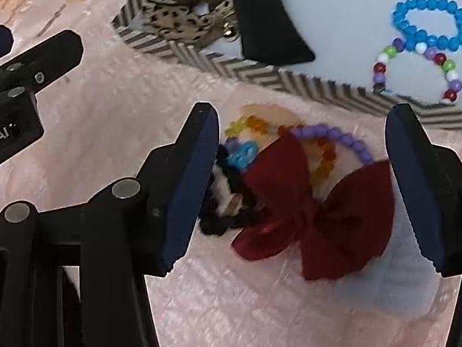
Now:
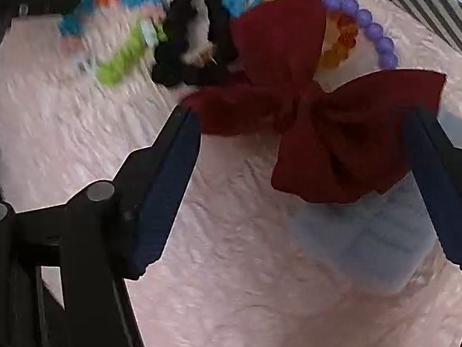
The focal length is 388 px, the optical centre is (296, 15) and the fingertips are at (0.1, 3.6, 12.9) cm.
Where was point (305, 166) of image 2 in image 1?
[323, 257]
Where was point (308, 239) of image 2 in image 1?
[352, 300]
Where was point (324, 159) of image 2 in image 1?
[334, 248]
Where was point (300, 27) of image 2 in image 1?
[291, 159]
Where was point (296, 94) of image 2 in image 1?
[301, 209]
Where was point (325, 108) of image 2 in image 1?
[325, 213]
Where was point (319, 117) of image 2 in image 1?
[322, 221]
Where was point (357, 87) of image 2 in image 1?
[345, 184]
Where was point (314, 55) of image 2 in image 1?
[306, 175]
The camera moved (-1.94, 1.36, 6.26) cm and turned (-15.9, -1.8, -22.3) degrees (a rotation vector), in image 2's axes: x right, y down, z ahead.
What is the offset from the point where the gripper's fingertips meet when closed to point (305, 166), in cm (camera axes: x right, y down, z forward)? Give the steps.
Same point in image 1: (323, 257)
Lens distortion: too large to triangulate
Estimated depth ~ 11.8 cm
Right of the camera ~ 0.3 cm
Down from the camera ~ 4.8 cm
Offset = (right, down, depth) - fingertips = (0.3, 4.8, 11.8) - (0.1, 3.6, 12.9) = (0.2, 1.2, -1.1) cm
Between the fingers? yes
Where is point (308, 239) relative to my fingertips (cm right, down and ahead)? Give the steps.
Same point in image 1: (352, 300)
Lens distortion: too large to triangulate
Estimated depth ~ 11.8 cm
Right of the camera ~ 0.4 cm
Down from the camera ~ 7.7 cm
Offset = (right, down, depth) - fingertips = (0.4, 7.7, 11.8) - (0.1, 3.6, 12.9) = (0.3, 4.1, -1.1) cm
Between the fingers? no
